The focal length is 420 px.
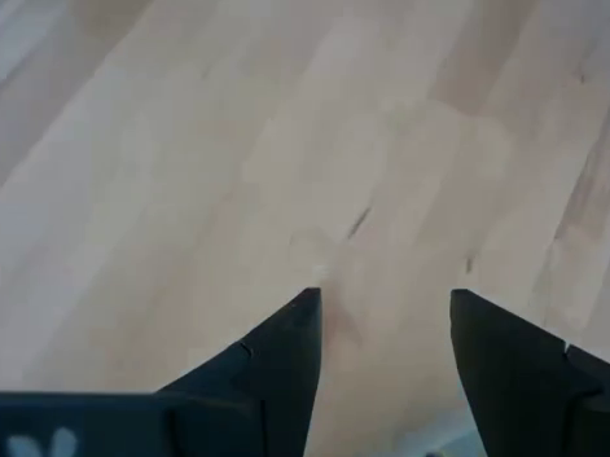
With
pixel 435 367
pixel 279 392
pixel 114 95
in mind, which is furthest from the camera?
pixel 114 95

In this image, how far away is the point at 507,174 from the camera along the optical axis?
321 mm

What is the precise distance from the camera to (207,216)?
1.026ft

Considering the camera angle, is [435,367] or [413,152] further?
[413,152]

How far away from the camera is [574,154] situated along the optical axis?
32.5 centimetres

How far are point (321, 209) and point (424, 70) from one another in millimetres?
147

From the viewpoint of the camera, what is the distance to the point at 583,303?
29.8 centimetres

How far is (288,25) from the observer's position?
1.151 feet

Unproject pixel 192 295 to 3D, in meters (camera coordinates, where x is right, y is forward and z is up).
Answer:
(-0.078, 0.299, -0.047)

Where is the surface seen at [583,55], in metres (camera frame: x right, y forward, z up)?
(0.242, 0.346, 0.151)

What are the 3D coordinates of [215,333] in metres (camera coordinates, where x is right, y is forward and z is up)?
(-0.061, 0.293, -0.072)

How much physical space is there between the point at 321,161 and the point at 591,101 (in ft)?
0.773

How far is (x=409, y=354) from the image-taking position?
11.40 inches

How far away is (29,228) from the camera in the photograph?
31.0 centimetres

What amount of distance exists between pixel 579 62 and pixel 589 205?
0.129m

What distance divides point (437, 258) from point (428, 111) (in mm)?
120

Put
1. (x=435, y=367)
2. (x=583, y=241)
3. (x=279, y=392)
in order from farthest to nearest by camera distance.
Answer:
(x=583, y=241) → (x=435, y=367) → (x=279, y=392)

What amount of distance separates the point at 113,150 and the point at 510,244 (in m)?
0.308

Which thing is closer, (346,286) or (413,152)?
(346,286)

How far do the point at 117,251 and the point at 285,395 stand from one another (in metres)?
0.272

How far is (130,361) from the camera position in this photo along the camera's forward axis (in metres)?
0.289

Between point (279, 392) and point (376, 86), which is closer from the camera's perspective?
point (279, 392)

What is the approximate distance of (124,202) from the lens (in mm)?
315
